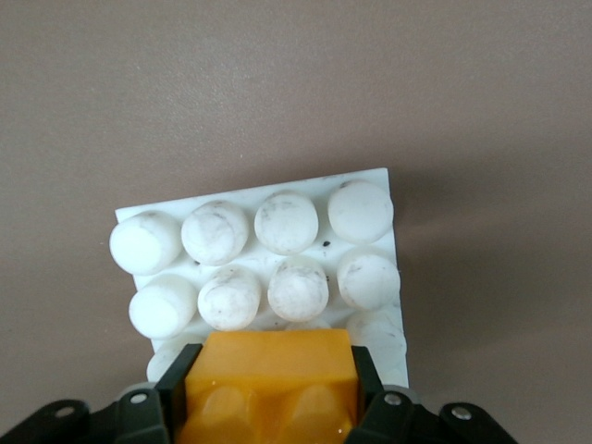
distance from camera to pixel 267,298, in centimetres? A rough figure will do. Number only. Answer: 17
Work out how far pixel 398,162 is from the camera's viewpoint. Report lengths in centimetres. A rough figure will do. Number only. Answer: 17
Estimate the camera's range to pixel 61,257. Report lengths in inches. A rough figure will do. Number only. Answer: 7
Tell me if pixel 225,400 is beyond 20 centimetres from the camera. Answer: No.
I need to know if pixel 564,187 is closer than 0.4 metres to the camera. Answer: Yes.
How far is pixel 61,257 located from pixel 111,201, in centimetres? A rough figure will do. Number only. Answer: 4
